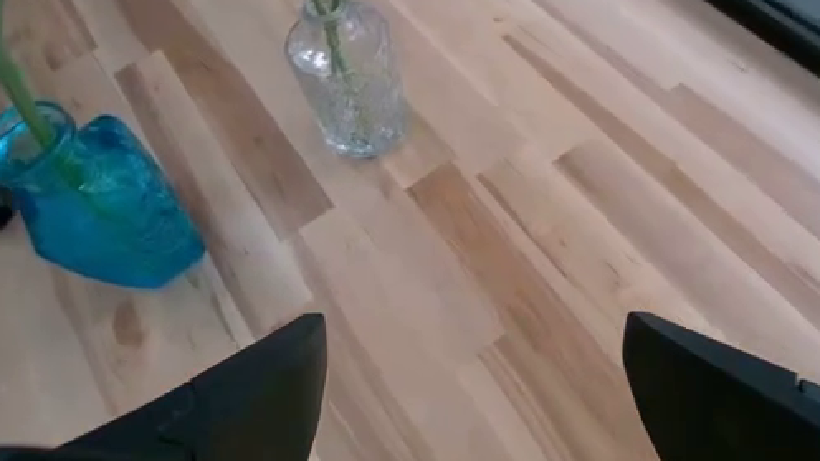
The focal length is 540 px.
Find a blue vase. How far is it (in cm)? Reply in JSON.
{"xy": [108, 220], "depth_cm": 28.0}
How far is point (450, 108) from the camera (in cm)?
39.2
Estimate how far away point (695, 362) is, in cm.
8.3
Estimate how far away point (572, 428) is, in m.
0.29
